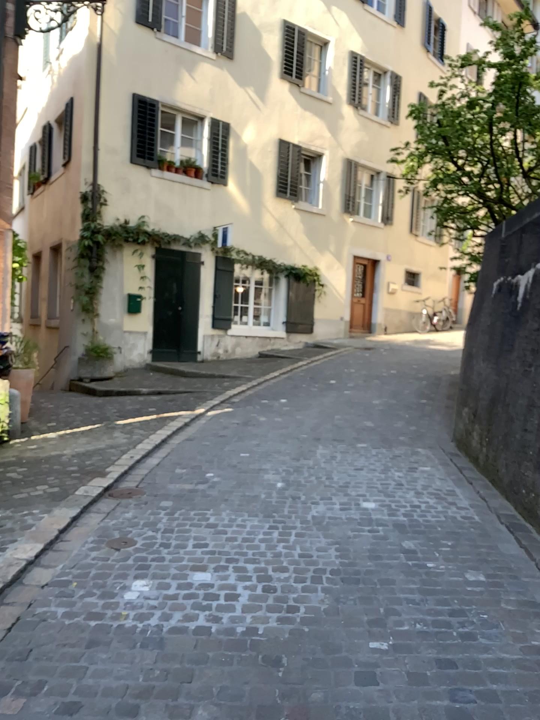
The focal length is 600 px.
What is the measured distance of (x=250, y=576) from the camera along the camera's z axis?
10.0 ft

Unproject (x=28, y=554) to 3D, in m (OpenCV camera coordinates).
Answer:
(-1.28, 1.03, 3.18)

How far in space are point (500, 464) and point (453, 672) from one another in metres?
2.57

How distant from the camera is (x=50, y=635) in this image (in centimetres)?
250

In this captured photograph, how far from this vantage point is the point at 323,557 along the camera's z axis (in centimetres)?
331

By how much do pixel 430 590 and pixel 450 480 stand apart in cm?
194

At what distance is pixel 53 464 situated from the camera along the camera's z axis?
4902 millimetres

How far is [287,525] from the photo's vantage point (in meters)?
3.77

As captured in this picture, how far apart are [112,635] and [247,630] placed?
0.56m

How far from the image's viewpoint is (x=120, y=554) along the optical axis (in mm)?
3303

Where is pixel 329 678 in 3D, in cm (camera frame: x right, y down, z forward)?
(22, 119, 225)

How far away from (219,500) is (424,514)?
1.40 meters

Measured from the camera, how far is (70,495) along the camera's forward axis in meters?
4.22

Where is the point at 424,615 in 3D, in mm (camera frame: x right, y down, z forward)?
(686, 1152, 2695)

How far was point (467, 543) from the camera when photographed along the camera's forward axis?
139 inches

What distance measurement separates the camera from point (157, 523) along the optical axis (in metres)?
3.78
